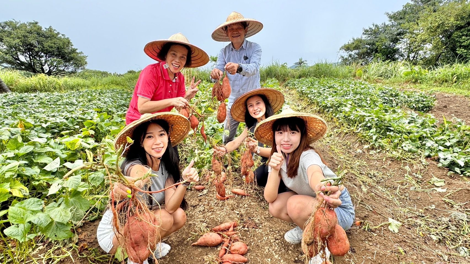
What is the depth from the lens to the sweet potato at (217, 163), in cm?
181.6
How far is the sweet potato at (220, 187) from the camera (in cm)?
191.3
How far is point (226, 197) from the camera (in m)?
2.10
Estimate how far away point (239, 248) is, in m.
1.60
